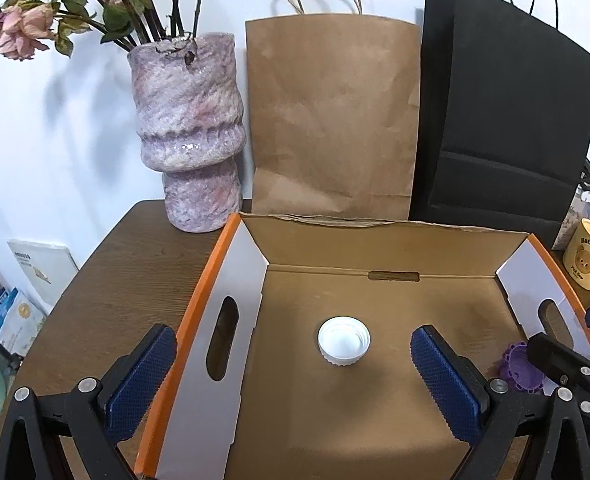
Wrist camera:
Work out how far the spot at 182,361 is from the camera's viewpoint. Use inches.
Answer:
5.3 in
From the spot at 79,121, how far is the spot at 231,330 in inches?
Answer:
18.6 in
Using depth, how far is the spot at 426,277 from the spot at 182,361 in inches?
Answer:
9.9 in
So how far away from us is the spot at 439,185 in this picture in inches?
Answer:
10.7 in
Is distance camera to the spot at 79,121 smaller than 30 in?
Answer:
yes
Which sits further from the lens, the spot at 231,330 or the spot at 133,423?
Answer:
the spot at 231,330
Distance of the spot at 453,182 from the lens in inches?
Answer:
10.5 in
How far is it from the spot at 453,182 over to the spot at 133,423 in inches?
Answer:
12.9 in
